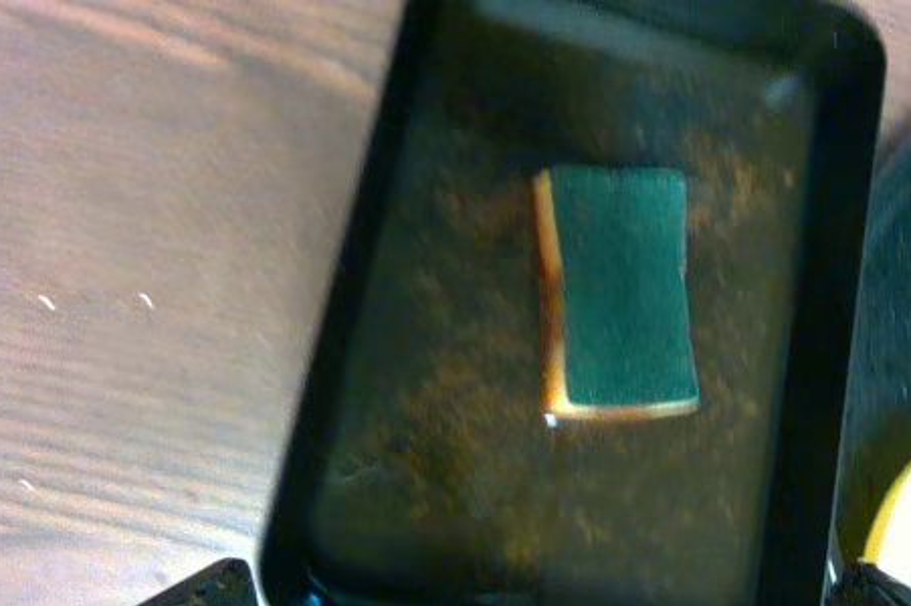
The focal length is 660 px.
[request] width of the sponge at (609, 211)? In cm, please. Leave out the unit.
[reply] 5.2
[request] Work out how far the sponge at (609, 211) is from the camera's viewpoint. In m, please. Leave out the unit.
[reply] 0.240
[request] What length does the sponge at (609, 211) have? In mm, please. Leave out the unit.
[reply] 91
